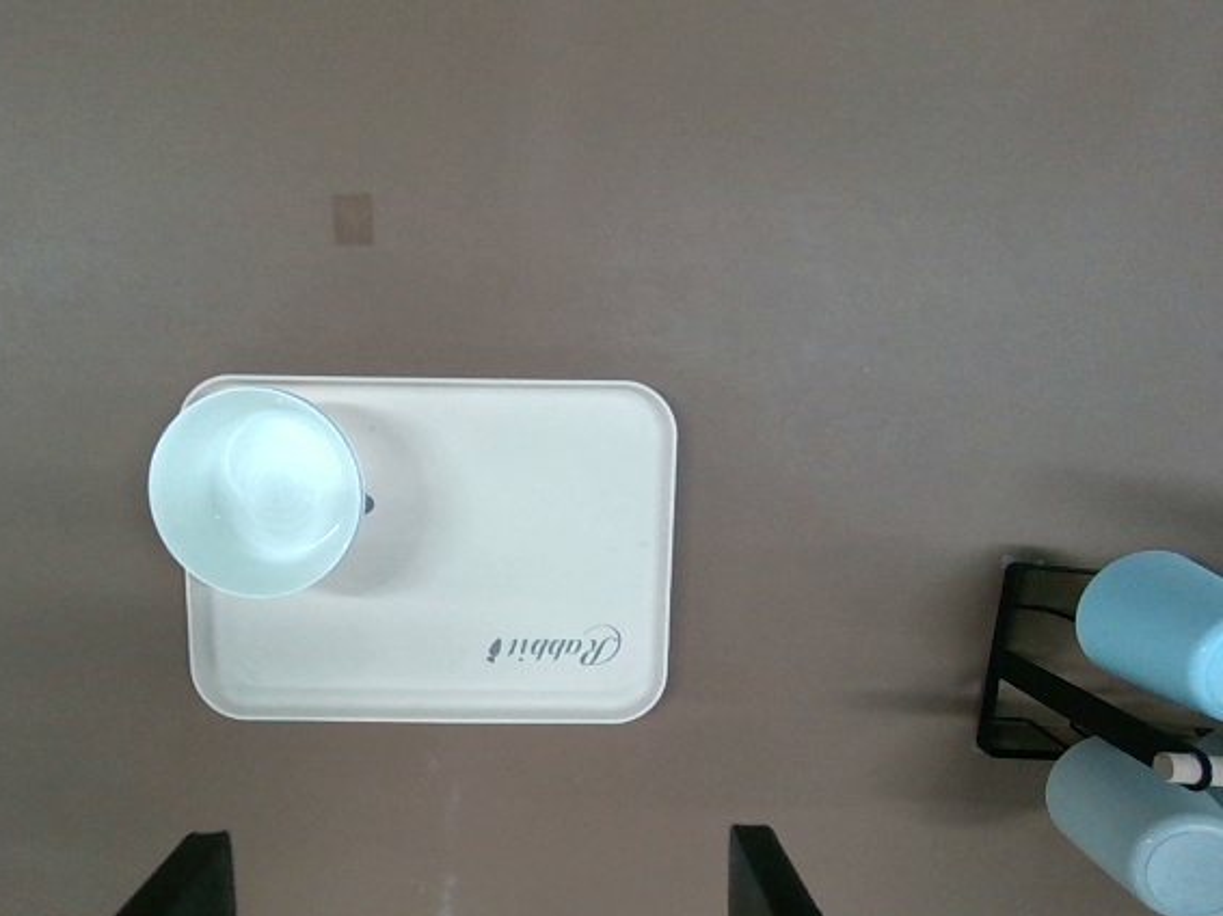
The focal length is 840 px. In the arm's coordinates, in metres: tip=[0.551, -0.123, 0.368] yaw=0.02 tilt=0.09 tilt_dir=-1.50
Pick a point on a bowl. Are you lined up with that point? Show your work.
Bowl: at (258, 487)
Going straight down, the gripper lands at: (519, 521)
Error right in the image ~ -0.159 m
Error up in the image ~ 0.026 m
Image right, in the arm's axes = (cos(yaw), sin(yaw)) = (cos(0.02), sin(0.02)) = (1.000, 0.020)
Image up, in the arm's axes = (-sin(yaw), cos(yaw)) = (-0.020, 1.000)
Move = error right * image right + error up * image up = -0.159 * (1.000, 0.020) + 0.026 * (-0.020, 1.000) = (-0.160, 0.023) m
Goal = tip + move = (0.551, -0.123) + (-0.160, 0.023) = (0.391, -0.100) m
Distance to move = sqrt((-0.160)**2 + 0.023**2) = 0.162 m
Lined up (within 0.02 m)? 0.162 >= 0.02, so no
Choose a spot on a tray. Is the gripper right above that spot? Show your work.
Tray: at (489, 541)
Going straight down, the gripper lands at: (519, 521)
Error right in the image ~ -0.019 m
Error up in the image ~ -0.013 m
Image right, in the arm's axes = (cos(yaw), sin(yaw)) = (cos(0.02), sin(0.02)) = (1.000, 0.020)
Image up, in the arm's axes = (-sin(yaw), cos(yaw)) = (-0.020, 1.000)
Move = error right * image right + error up * image up = -0.019 * (1.000, 0.020) + (-0.013) * (-0.020, 1.000) = (-0.019, -0.013) m
Goal = tip + move = (0.551, -0.123) + (-0.019, -0.013) = (0.532, -0.136) m
Distance to move = sqrt((-0.019)**2 + (-0.013)**2) = 0.023 m
Lined up (within 0.02 m)? 0.023 >= 0.02, so no
